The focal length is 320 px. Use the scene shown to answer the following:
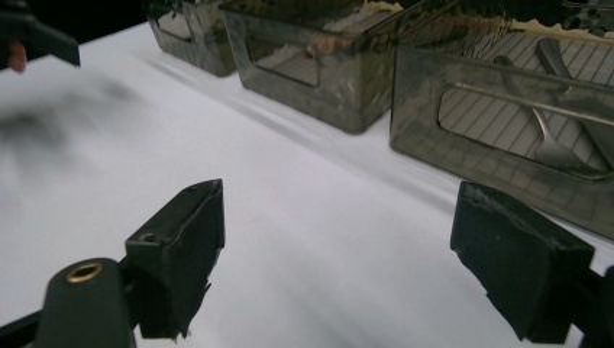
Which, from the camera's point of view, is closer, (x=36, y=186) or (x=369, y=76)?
(x=369, y=76)

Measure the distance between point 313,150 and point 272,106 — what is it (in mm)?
75

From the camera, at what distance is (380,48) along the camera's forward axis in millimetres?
210

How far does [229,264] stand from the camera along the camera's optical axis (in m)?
0.174

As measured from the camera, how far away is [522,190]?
0.175 m

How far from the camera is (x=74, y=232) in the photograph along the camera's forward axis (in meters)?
0.208

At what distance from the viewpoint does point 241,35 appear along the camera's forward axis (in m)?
0.267

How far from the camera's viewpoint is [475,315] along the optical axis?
0.137m

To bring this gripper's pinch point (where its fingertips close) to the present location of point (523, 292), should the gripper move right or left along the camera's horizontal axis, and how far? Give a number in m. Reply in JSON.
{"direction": "right", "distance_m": 0.039}

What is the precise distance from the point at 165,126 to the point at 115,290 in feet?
0.847

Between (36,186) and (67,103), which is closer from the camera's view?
(36,186)

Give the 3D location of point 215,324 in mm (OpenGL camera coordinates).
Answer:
(-44, -73, -152)

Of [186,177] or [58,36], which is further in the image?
[58,36]

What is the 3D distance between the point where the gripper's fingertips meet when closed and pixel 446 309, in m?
0.082

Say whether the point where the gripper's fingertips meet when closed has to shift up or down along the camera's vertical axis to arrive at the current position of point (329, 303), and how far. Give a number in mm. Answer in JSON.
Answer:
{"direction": "down", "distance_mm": 56}

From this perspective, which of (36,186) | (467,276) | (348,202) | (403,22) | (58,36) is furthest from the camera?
(58,36)

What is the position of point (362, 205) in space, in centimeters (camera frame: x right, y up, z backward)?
(3.4, -1.9, -19.0)

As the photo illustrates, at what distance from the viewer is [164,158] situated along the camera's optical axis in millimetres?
252

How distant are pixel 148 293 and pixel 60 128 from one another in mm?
334

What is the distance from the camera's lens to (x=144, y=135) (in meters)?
0.280

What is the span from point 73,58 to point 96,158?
0.327ft

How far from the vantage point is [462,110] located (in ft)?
0.804

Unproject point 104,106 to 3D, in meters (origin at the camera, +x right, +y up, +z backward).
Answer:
(-0.214, 0.071, -0.331)

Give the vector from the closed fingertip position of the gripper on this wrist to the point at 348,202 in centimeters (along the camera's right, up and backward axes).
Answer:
(1.7, -1.1, -8.1)

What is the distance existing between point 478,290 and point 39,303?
0.754 feet

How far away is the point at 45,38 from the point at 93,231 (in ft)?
0.626

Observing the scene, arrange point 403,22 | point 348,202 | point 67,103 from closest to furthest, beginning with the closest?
point 348,202
point 403,22
point 67,103
